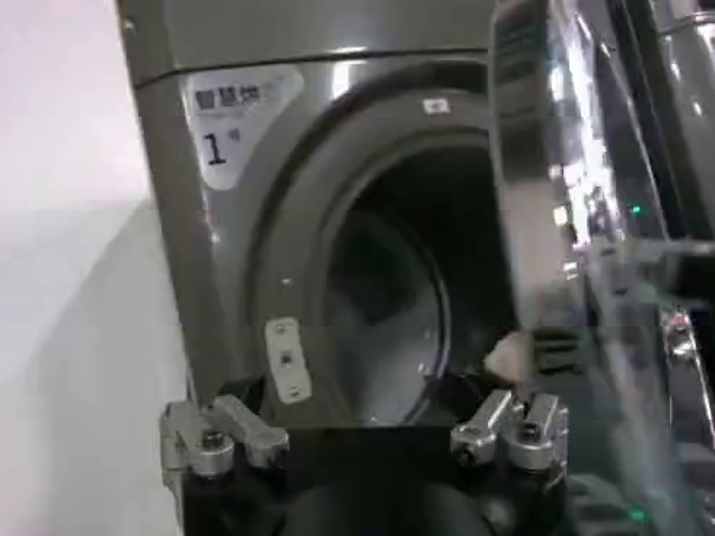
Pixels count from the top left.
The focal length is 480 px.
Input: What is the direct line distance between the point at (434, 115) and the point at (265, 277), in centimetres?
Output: Close to 27.6 centimetres.
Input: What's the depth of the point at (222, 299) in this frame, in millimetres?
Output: Depth: 463 millimetres.
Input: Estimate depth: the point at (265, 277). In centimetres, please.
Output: That's 47.6 centimetres.
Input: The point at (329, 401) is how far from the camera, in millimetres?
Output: Looks like 476 millimetres.
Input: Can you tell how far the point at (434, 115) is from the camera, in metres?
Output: 0.568 metres or so.
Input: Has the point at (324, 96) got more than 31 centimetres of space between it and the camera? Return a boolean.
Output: True
